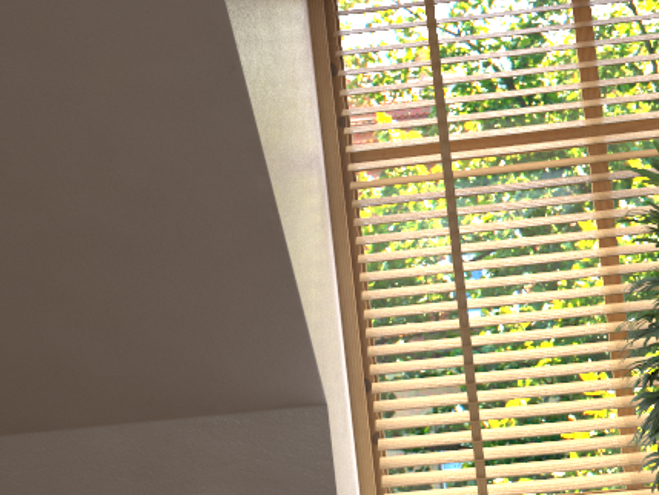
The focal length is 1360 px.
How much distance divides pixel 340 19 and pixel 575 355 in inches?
43.6

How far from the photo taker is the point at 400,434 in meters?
3.70

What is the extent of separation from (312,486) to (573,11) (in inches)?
57.9

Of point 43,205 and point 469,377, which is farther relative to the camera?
point 469,377

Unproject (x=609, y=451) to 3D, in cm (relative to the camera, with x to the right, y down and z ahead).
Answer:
(75, 54, 366)

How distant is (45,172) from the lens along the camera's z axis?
2413 mm

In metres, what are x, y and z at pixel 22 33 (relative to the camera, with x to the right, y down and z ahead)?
(-0.49, -0.34, 2.15)

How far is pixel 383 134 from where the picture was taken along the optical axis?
145 inches

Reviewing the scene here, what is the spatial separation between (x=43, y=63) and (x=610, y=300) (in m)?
1.93

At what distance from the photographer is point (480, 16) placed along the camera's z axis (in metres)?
3.55

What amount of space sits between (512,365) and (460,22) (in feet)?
3.06

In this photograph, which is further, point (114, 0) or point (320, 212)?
point (320, 212)

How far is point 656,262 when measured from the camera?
355 cm

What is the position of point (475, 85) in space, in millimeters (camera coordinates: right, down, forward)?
(394, -438, 3662)

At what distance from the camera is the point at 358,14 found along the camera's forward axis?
3683 mm

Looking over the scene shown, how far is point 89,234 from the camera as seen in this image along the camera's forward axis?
255 cm

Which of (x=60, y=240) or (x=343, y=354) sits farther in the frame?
(x=343, y=354)

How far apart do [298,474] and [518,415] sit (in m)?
0.75

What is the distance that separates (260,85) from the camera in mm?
2438

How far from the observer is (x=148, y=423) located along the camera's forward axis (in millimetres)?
3073

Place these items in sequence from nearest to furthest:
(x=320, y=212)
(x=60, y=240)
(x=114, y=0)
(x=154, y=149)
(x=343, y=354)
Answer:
1. (x=114, y=0)
2. (x=154, y=149)
3. (x=60, y=240)
4. (x=320, y=212)
5. (x=343, y=354)

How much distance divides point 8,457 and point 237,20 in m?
1.35

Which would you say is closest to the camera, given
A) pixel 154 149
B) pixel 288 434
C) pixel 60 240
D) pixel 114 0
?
pixel 114 0
